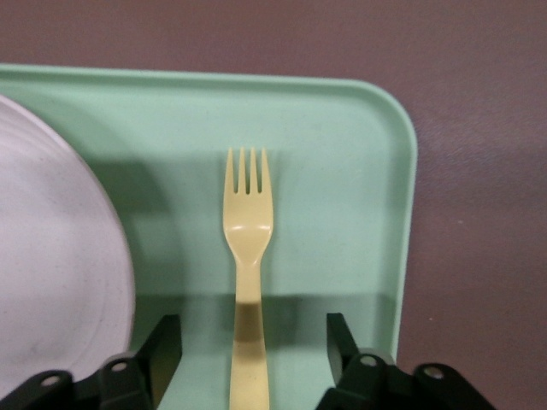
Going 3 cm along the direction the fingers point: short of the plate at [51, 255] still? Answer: no
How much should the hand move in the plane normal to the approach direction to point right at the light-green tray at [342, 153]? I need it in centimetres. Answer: 4.4 cm to the right, 8.6 cm up
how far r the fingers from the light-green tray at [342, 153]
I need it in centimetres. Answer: approximately 9.7 cm
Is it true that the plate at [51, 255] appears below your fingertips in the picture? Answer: no
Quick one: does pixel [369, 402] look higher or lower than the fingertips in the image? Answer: lower
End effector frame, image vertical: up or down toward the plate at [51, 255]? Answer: up
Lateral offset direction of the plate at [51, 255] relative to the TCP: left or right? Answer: left
